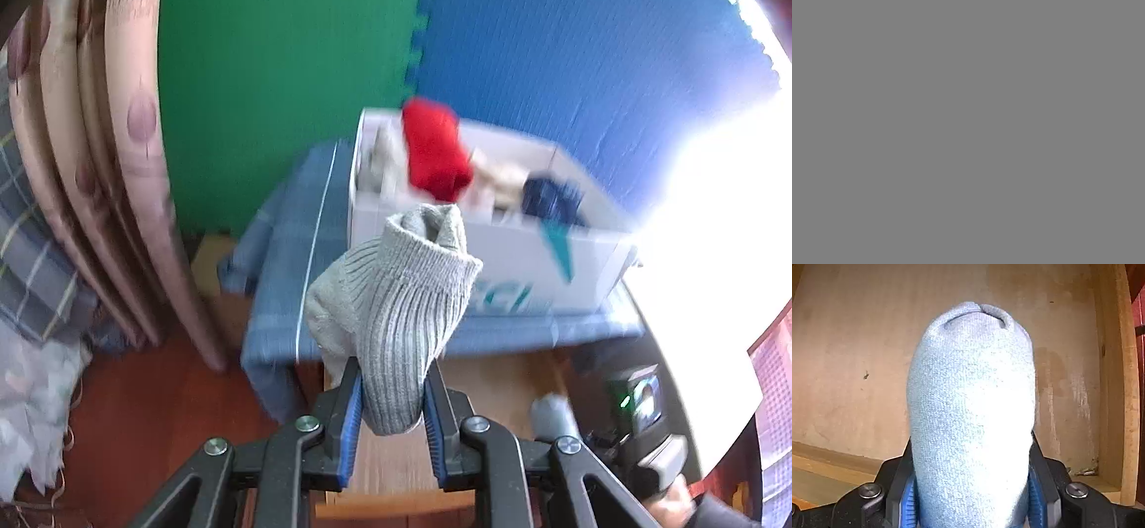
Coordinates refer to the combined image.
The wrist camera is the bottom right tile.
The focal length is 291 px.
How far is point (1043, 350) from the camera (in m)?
0.235
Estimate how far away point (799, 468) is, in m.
0.178
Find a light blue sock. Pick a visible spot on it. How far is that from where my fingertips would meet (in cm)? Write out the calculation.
Where the fingertips would meet: pixel (974, 441), depth ≈ 12.9 cm
Light blue sock: pixel (972, 418), depth ≈ 8.3 cm
Ahead = object depth - fingertip depth = 8.3 - 12.9 = -4.6 cm
Right of the fingertips ≈ -0.1 cm
Down from the fingertips ≈ -2.0 cm
Total distance = √(ahead² + right² + down²) = √((-4.6)² + (-0.1)² + (-2.0)²) = 5.0 cm
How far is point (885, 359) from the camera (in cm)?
26.4
